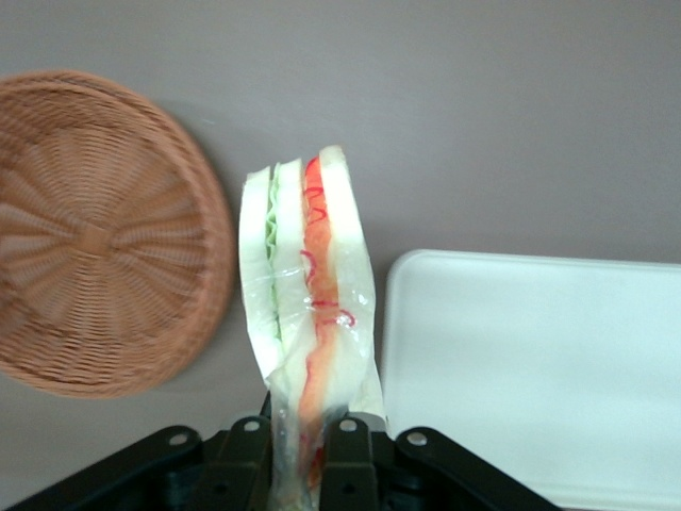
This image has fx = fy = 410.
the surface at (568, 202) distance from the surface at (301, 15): 12 inches
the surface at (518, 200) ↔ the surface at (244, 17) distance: 12 inches
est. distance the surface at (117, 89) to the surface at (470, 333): 15 inches
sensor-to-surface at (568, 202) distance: 16 inches
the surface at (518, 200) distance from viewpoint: 16 inches
